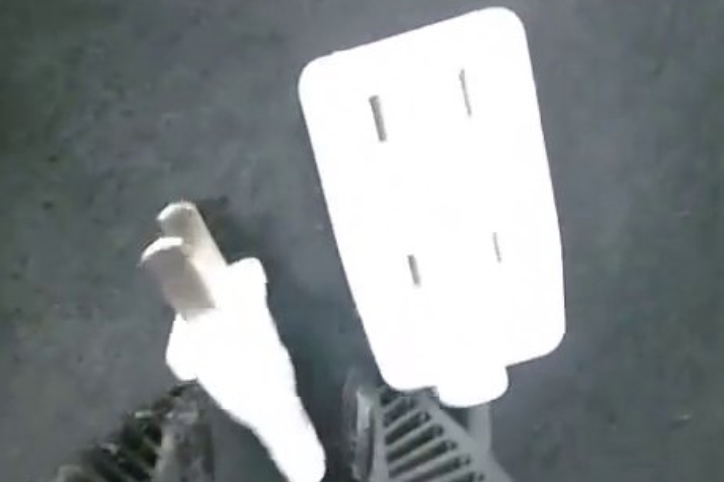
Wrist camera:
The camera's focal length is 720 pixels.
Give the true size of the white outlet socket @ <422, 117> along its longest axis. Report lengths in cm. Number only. 5.9
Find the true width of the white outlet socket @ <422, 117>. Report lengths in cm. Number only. 3.2
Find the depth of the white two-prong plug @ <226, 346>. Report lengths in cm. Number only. 11.2
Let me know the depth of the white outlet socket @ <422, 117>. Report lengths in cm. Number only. 10.4
